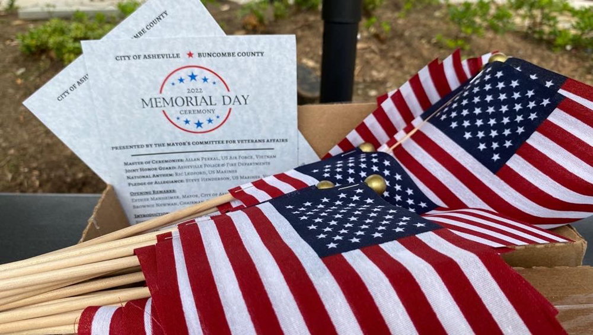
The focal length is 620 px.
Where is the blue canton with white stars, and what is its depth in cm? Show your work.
Pixel: (347, 218)
Endpoints: (270, 203), (440, 227)
Size in pixels = sqrt((440 - 270)^2 + (227 - 203)^2) = 172 px
True size ≈ 9.0 cm
Depth = focal length * true size / size in pixels = 620 * 9.0 / 172 = 32.4 cm
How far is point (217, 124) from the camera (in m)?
0.42
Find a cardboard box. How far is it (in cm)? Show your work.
Pixel: (323, 142)
Endpoints: (106, 188), (579, 235)
Size in pixels = sqrt((579 - 106)^2 + (235 - 188)^2) = 475 px
True size ≈ 31.8 cm
Depth = focal length * true size / size in pixels = 620 * 31.8 / 475 = 41.5 cm
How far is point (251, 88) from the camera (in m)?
0.41
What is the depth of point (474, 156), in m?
0.39
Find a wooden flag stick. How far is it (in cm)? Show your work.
Pixel: (159, 220)
Endpoints: (67, 248), (234, 198)
Size in pixels = sqrt((234 - 67)^2 + (248 - 198)^2) = 174 px
True size ≈ 10.6 cm
Depth = focal length * true size / size in pixels = 620 * 10.6 / 174 = 37.8 cm
